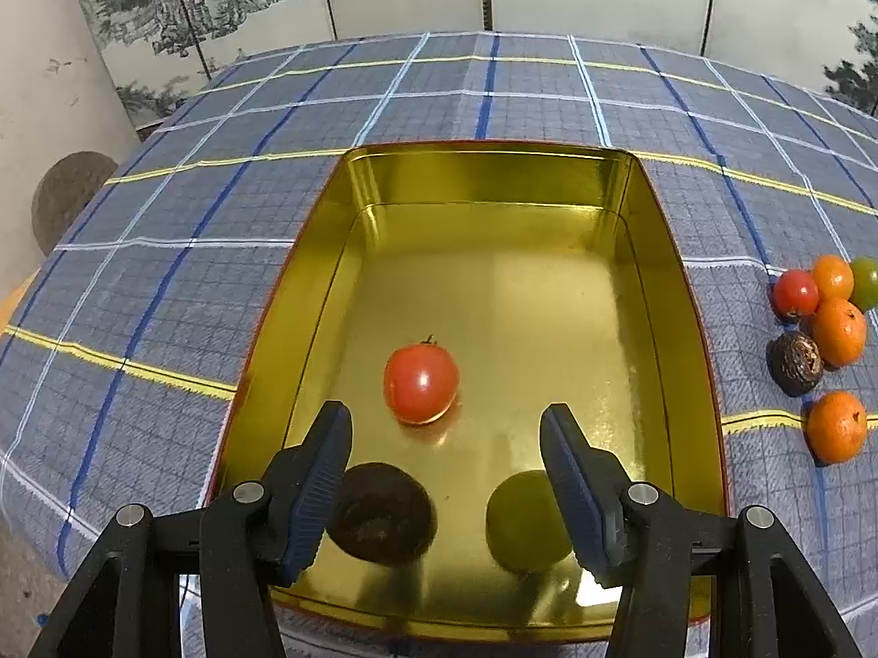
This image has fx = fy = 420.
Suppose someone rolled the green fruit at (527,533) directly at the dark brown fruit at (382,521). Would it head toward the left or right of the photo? Left
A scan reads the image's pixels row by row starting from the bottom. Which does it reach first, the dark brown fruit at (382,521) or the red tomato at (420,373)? The dark brown fruit
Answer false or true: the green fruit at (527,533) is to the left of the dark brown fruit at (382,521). False
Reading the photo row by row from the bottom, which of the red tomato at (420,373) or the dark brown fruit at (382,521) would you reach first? The dark brown fruit
